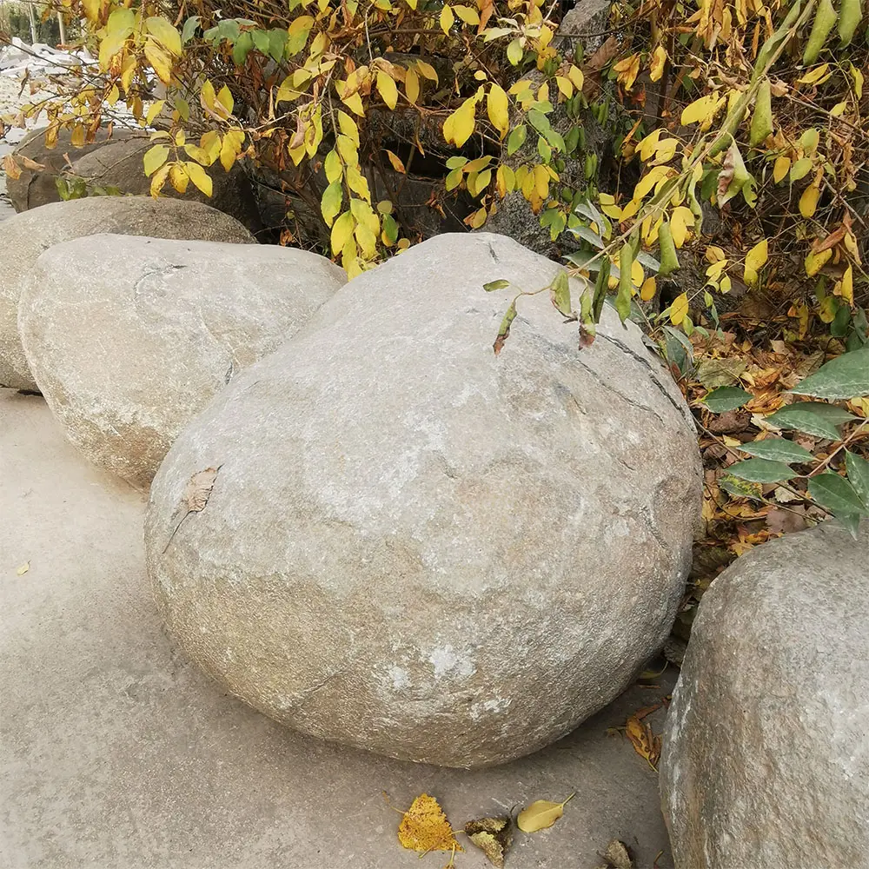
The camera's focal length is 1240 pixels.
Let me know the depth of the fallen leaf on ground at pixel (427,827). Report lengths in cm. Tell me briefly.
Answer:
Around 124.9 cm.
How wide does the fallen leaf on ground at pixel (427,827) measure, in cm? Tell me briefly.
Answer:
I'd estimate 5.3 cm.
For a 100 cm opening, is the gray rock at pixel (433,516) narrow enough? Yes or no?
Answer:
yes
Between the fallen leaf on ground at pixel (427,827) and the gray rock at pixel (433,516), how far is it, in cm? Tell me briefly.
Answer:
32.6 cm or so.
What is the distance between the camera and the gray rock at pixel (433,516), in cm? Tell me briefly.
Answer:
Maybe 117.7 cm.
